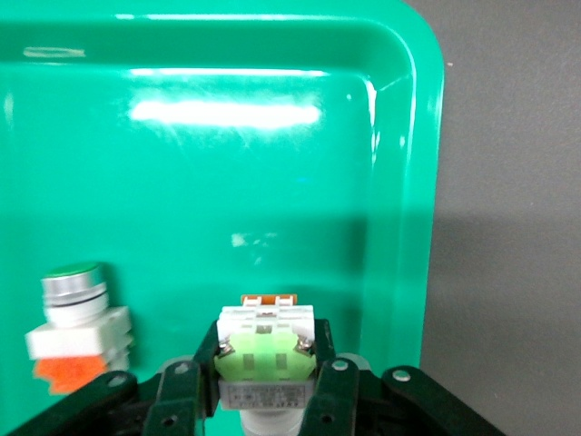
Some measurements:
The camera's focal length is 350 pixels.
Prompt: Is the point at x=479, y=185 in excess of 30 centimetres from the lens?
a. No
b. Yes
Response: a. No

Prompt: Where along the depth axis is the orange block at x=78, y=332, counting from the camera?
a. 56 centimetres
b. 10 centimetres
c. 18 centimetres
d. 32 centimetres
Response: c. 18 centimetres

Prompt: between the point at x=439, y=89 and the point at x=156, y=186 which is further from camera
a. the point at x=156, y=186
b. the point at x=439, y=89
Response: a. the point at x=156, y=186

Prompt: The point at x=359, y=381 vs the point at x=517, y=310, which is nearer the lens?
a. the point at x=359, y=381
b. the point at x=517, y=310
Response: a. the point at x=359, y=381

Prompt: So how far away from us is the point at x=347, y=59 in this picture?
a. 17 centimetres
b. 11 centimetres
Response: a. 17 centimetres

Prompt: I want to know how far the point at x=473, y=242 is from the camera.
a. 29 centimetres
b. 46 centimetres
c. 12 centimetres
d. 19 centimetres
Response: d. 19 centimetres

